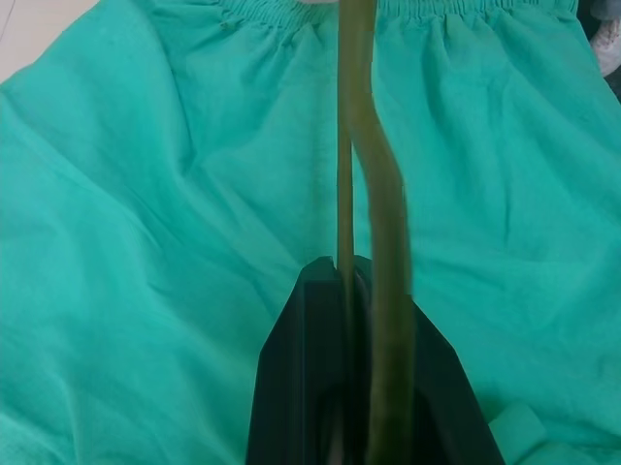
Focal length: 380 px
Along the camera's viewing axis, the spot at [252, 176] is 18.7cm out.
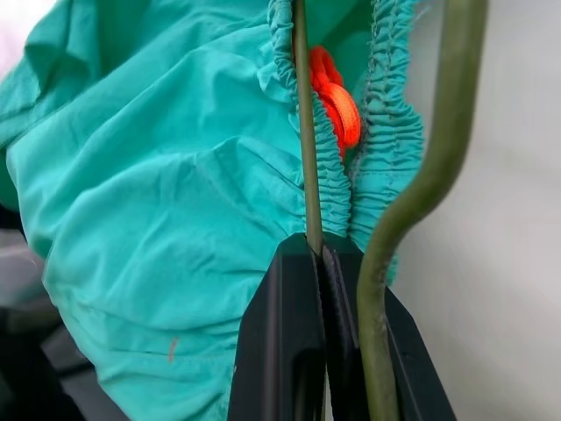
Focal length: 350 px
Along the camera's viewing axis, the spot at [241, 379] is 5.7cm out.
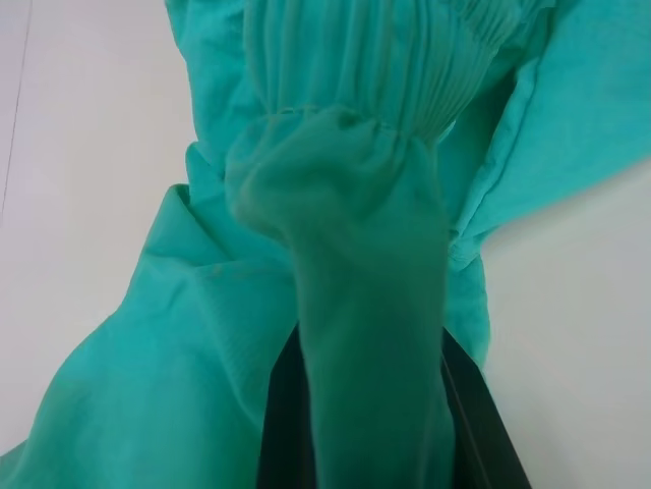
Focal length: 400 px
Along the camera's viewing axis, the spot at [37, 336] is 23.0cm out.
